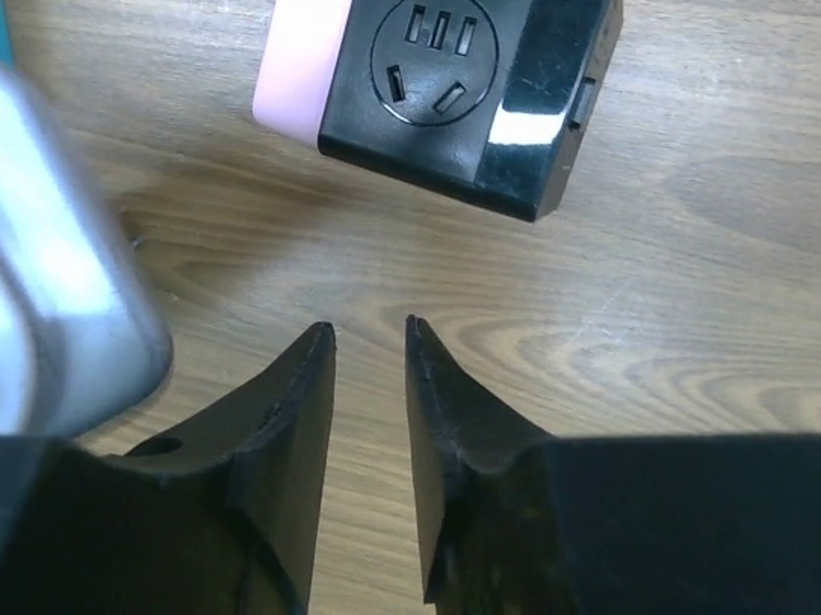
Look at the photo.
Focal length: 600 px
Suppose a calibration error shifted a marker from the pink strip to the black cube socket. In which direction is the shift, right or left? Right
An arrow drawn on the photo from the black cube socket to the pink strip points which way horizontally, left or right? Left
